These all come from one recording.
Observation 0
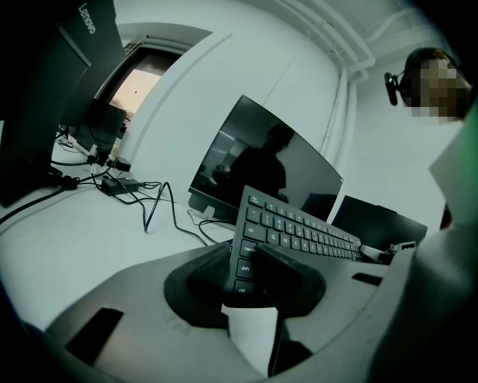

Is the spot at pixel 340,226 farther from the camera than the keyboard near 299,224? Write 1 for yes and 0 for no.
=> 1
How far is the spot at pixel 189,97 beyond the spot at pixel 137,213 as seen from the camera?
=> About 8.6 in.
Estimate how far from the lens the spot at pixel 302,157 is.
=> About 15.6 in.
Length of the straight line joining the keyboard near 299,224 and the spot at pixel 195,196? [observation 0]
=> About 15.4 in.
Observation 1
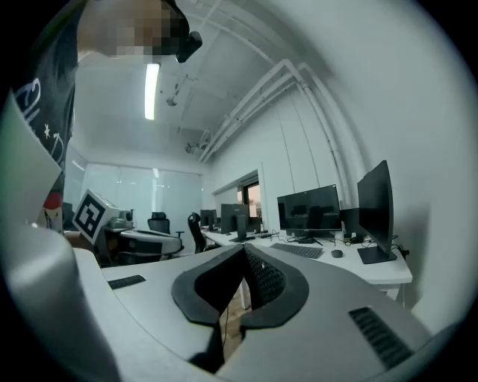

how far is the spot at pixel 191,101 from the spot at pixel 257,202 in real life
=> About 115.4 in.
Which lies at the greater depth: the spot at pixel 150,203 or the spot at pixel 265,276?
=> The spot at pixel 150,203.
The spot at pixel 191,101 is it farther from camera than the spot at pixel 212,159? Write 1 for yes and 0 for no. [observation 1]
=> 0
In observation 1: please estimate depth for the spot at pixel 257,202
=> About 89.0 in.
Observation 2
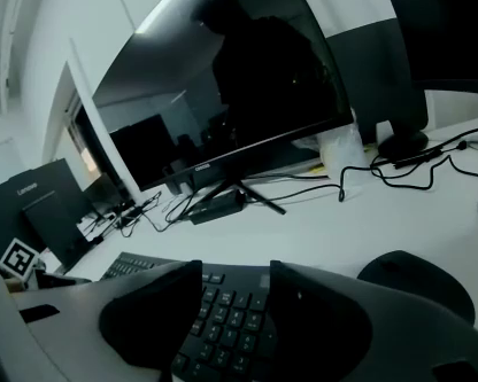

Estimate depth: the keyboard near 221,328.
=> About 6.0 in.
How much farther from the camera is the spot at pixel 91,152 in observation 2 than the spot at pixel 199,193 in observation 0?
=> 38.3 in.
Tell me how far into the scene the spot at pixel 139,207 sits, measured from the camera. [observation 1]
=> About 95.7 in.
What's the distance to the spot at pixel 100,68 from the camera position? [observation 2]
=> About 23.4 in.
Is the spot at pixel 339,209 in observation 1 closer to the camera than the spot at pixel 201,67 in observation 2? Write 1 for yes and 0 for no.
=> 0
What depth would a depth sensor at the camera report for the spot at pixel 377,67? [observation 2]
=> About 9.3 in.
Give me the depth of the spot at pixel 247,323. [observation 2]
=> About 5.8 in.
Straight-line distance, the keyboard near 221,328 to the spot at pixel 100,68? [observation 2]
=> About 43.3 in.
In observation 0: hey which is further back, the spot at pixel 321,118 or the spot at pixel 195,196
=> The spot at pixel 321,118.
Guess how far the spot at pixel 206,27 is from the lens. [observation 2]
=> About 8.7 in.
